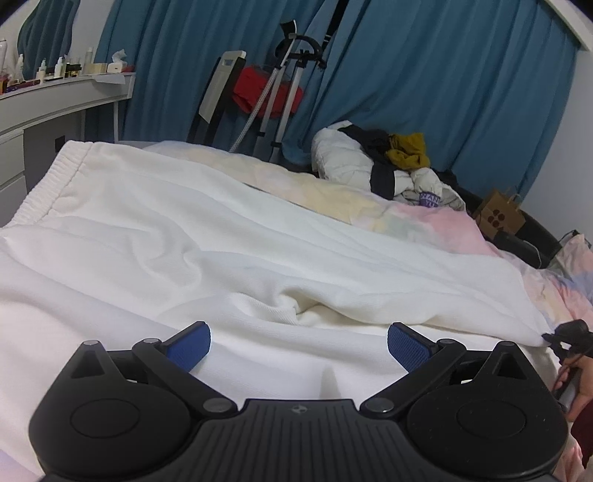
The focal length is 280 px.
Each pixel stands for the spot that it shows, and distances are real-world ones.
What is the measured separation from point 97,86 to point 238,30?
81.8cm

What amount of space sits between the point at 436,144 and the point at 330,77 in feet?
2.628

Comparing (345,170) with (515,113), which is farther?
(515,113)

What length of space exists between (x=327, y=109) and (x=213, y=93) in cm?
65.2

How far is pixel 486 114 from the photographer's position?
4.489 ft

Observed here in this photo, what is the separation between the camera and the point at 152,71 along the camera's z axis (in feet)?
4.106

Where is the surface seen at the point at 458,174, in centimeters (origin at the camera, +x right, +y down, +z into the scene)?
(111.3, -59.7, 164.0)

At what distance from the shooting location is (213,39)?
1167mm

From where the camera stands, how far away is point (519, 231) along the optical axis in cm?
148.4

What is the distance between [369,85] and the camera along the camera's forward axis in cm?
132.9

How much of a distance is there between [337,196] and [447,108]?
1417mm

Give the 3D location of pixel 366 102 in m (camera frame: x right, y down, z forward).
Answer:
(0.398, -0.918, 1.404)

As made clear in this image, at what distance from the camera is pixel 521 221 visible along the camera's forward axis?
143.3 cm

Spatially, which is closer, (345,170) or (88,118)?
(345,170)

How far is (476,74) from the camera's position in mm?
1224

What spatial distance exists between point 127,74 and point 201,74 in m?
0.452

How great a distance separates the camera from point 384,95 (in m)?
1.372

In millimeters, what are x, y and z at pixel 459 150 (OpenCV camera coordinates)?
(1097, -747, 1564)

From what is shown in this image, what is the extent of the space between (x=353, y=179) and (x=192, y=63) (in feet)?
3.886

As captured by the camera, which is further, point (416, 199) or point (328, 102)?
point (328, 102)

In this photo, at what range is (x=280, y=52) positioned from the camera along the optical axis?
3.578ft
